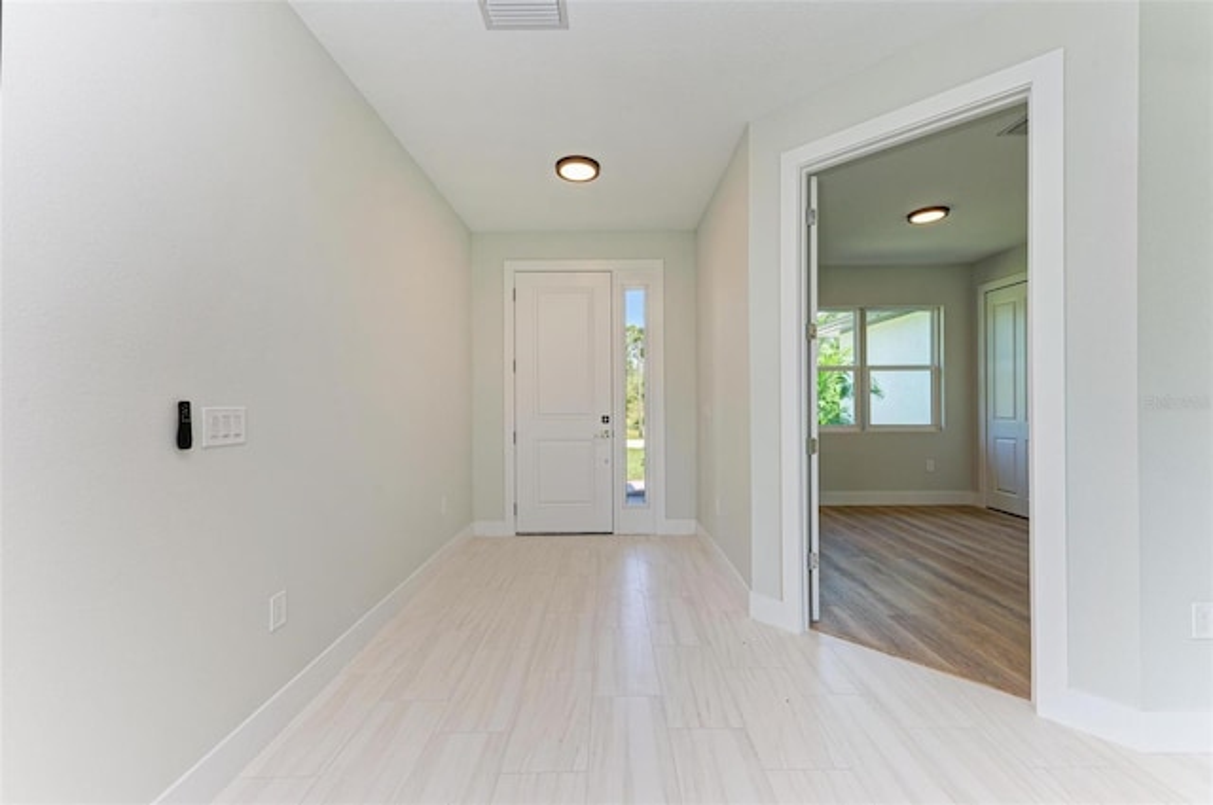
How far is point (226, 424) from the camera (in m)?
1.546
